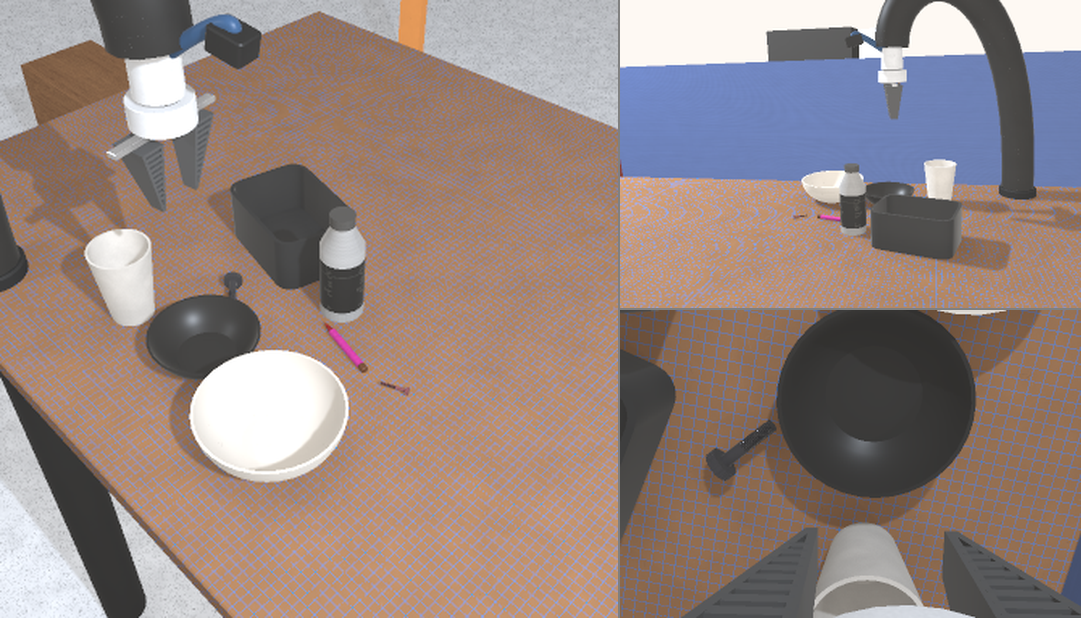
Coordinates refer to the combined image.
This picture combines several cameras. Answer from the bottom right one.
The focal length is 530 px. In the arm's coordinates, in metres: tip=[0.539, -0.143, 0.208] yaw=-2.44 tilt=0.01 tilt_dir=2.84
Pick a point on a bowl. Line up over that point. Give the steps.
Bowl: pixel (876, 399)
Where the gripper would land: (865, 416)
Offset right in the image ≈ 0.008 m
Offset up in the image ≈ 0.012 m
Image right, in the arm's axes = (cos(yaw), sin(yaw)) = (cos(-2.44), sin(-2.44)) = (-0.764, -0.645)
Image up, in the arm's axes = (-sin(yaw), cos(yaw)) = (0.645, -0.764)
Move = offset right × image right + offset up × image up = 0.008 × (-0.764, -0.645) + 0.012 × (0.645, -0.764) = (0.002, -0.014) m
Goal = tip + move = (0.539, -0.143) + (0.002, -0.014) = (0.541, -0.157) m
Distance to move = √(0.002² + (-0.014)²) = 0.014 m
Lined up to begin with (within 0.02 m)? 0.014 < 0.02, so yes
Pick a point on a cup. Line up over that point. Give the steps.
Cup: pixel (859, 561)
Where the gripper would land: (865, 416)
Offset right in the image ≈ -0.004 m
Offset up in the image ≈ -0.076 m
Image right, in the arm's axes = (cos(yaw), sin(yaw)) = (cos(-2.44), sin(-2.44)) = (-0.764, -0.645)
Image up, in the arm's axes = (-sin(yaw), cos(yaw)) = (0.645, -0.764)
Move = offset right × image right + offset up × image up = -0.004 × (-0.764, -0.645) + (-0.076) × (0.645, -0.764) = (-0.046, 0.061) m
Goal = tip + move = (0.539, -0.143) + (-0.046, 0.061) = (0.493, -0.082) m
Distance to move = √((-0.046)² + 0.061²) = 0.076 m
Lined up to begin with (within 0.02 m)? 0.076 ≥ 0.02, so no
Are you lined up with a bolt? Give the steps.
Bolt: pixel (737, 451)
Where the gripper would land: (865, 416)
Offset right in the image ≈ -0.091 m
Offset up in the image ≈ -0.025 m
Image right, in the arm's axes = (cos(yaw), sin(yaw)) = (cos(-2.44), sin(-2.44)) = (-0.764, -0.645)
Image up, in the arm's axes = (-sin(yaw), cos(yaw)) = (0.645, -0.764)
Move = offset right × image right + offset up × image up = -0.091 × (-0.764, -0.645) + (-0.025) × (0.645, -0.764) = (0.053, 0.078) m
Goal = tip + move = (0.539, -0.143) + (0.053, 0.078) = (0.592, -0.065) m
Distance to move = √(0.053² + 0.078²) = 0.094 m
Lined up (within 0.02 m)? 0.094 ≥ 0.02, so no
